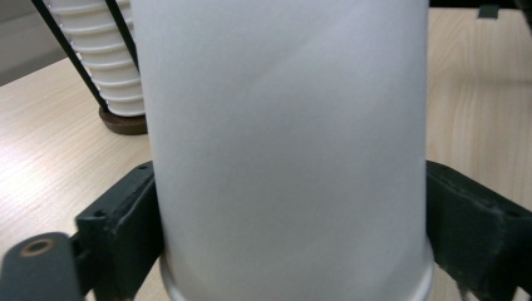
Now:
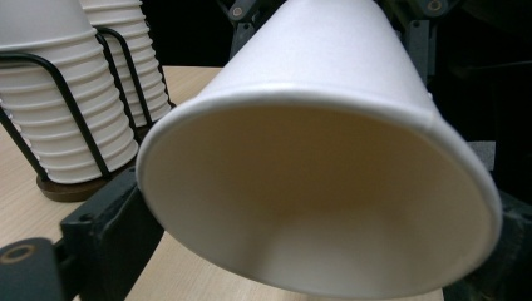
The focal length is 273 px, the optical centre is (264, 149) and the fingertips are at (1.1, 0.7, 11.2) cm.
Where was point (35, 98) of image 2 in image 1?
[89, 21]
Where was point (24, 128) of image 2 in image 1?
[83, 56]
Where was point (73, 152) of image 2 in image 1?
[128, 83]
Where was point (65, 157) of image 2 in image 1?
[121, 88]
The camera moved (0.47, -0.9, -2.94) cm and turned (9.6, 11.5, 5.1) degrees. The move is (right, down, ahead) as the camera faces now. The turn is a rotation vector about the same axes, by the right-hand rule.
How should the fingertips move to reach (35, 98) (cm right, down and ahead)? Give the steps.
In image 1: (89, 21)
Lens distortion: small
With the camera's turn undone = (89, 21) rotated by (-9.6, -11.5, -5.1) degrees = (4, 77)
Shift in x = 4 - 35 = -31 px
Pixels from centre = 4 - 264 = -260 px
Depth = (focal length * move right - pixels from centre * move ahead) / shift = (273 * 0.47 - (-260) * (-2.94)) / (-31) = (128.31 - 764.4) / (-31) = -636.09 / (-31) = 20.5 cm
Right of the camera ~ -17.4 cm
Down from the camera ~ -3.9 cm
Offset = (right, down, depth) - fingertips = (-17.4, -3.9, 20.5) - (1.1, 0.7, 11.2) = (-18.5, -4.6, 9.3) cm
Between the fingers? no
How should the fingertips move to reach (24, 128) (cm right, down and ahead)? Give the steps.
In image 1: (83, 56)
Lens distortion: small
With the camera's turn undone = (83, 56) rotated by (-9.6, -11.5, -5.1) degrees = (-6, 114)
Shift in x = -6 - 24 = -30 px
Pixels from centre = -6 - 264 = -270 px
Depth = (focal length * move right - pixels from centre * move ahead) / shift = (273 * 0.47 - (-270) * (-2.94)) / (-30) = (128.31 - 793.8) / (-30) = -665.49 / (-30) = 22.2 cm
Right of the camera ~ -19.8 cm
Down from the camera ~ -1.8 cm
Offset = (right, down, depth) - fingertips = (-19.8, -1.8, 22.2) - (1.1, 0.7, 11.2) = (-20.9, -2.5, 11.0) cm
Between the fingers? no
